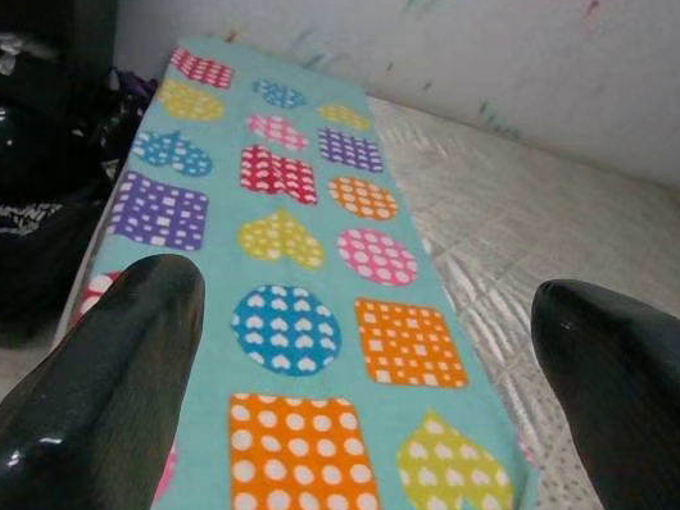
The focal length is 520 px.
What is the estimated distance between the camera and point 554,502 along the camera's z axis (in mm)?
544

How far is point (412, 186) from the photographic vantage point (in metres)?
1.033

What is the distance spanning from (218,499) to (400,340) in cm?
30.9

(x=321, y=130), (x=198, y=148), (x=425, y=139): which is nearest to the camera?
(x=198, y=148)

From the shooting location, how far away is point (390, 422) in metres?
0.552

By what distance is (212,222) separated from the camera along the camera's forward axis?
0.715 meters

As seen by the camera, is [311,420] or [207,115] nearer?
[311,420]

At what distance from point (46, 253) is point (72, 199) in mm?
103

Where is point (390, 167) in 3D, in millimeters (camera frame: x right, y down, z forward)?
(104, -179, 1070)

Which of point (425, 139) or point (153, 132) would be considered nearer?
point (153, 132)

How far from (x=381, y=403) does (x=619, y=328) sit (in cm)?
51.5

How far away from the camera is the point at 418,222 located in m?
0.924

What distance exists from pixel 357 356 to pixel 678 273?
93.5 centimetres

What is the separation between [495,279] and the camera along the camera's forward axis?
863 millimetres

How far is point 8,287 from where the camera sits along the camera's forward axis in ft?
2.733

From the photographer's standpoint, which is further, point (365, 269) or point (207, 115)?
point (207, 115)

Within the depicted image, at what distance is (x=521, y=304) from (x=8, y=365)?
34.29 inches

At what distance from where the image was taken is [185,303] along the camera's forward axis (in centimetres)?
8.8

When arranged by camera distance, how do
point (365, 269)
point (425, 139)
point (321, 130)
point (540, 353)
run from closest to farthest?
point (540, 353) < point (365, 269) < point (321, 130) < point (425, 139)

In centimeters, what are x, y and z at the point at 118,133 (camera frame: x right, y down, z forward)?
(-39.3, -21.5, 92.5)

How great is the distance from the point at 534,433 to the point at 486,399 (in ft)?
0.217

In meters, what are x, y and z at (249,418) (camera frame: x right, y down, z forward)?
(-0.086, 0.156, 0.496)

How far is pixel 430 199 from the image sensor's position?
3.330 ft
